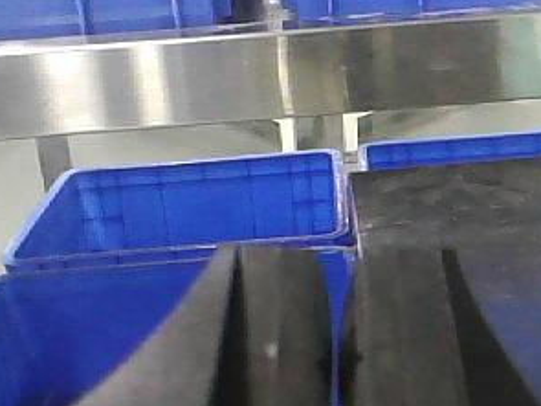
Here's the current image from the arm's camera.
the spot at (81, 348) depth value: 1.085 meters.
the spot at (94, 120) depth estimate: 0.611 meters.
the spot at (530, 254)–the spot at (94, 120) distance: 0.297 meters.
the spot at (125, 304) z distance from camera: 1.078 meters.
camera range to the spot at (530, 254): 0.490 meters.
